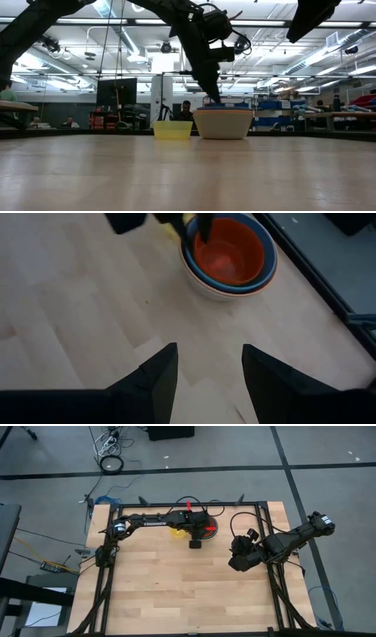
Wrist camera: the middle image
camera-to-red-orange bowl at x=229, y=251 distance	36.4 cm
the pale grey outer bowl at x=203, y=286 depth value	29.1 cm
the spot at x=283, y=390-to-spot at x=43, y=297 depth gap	23.8 cm
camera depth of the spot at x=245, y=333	34.8 cm
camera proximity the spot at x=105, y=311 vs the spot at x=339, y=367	the spot at x=105, y=311
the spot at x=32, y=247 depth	32.4 cm
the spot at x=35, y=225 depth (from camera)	33.8 cm
